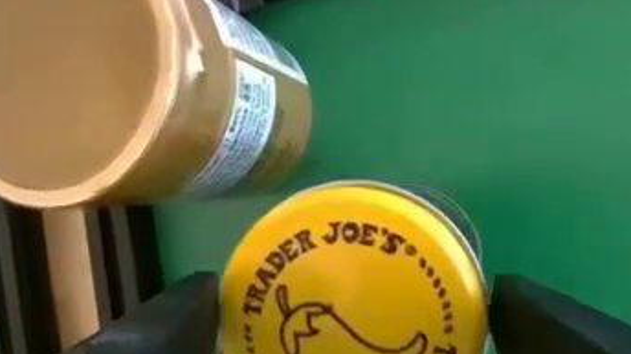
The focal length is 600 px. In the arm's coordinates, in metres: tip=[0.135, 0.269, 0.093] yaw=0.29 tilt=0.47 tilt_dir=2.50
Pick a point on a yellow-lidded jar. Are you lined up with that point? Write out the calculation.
Yellow-lidded jar: pixel (356, 345)
Going straight down, the gripper lands at: (342, 304)
Gap right in the picture: about 0.005 m
Gap up in the picture: about -0.005 m
Picture right, in the arm's axes = (cos(yaw), sin(yaw)) = (cos(0.29), sin(0.29)) = (0.958, 0.286)
Picture up, in the arm's axes = (-sin(yaw), cos(yaw)) = (-0.286, 0.958)
Move = gap right * picture right + gap up * picture up = 0.005 * (0.958, 0.286) + (-0.005) * (-0.286, 0.958) = (0.006, -0.003) m
New position = tip + move = (0.135, 0.269) + (0.006, -0.003) = (0.141, 0.266) m
Length of the move = sqrt(0.006^2 + (-0.003)^2) = 0.007 m
Lined up (within 0.02 m)? 0.007 < 0.02, so yes
